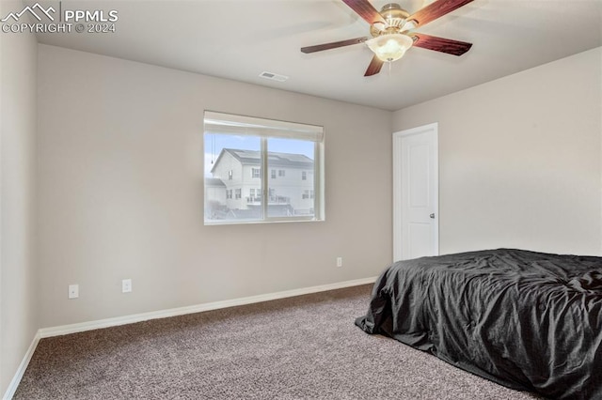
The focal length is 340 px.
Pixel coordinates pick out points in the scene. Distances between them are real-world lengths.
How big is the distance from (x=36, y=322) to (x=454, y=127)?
178 inches

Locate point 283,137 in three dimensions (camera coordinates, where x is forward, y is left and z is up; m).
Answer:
(4.02, 0.20, 0.73)

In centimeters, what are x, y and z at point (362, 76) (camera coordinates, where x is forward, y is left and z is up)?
(356, -64, 128)

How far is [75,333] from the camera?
2836 millimetres

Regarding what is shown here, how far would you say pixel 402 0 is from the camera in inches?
86.5

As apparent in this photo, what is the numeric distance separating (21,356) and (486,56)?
4195mm

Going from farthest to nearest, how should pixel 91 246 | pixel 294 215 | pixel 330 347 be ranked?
pixel 294 215 → pixel 91 246 → pixel 330 347

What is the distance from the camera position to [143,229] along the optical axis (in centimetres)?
318

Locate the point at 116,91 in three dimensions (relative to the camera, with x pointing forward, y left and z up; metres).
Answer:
(3.09, 1.66, 0.98)

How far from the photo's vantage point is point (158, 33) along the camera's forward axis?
8.66 feet

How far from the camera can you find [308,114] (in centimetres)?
417

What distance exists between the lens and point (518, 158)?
350 cm

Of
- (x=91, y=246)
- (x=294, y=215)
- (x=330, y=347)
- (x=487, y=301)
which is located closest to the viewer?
(x=487, y=301)

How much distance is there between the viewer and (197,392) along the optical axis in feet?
6.38

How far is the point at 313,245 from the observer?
418 cm

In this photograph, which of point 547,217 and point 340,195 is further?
point 340,195

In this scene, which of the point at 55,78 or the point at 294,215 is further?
the point at 294,215

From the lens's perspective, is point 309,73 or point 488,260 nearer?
point 488,260

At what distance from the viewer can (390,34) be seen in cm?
205

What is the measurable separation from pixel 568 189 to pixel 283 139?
2.85m

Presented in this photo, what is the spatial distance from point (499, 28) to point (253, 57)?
1.98 metres

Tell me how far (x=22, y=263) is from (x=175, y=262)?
128 centimetres

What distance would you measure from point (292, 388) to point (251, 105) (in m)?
2.83
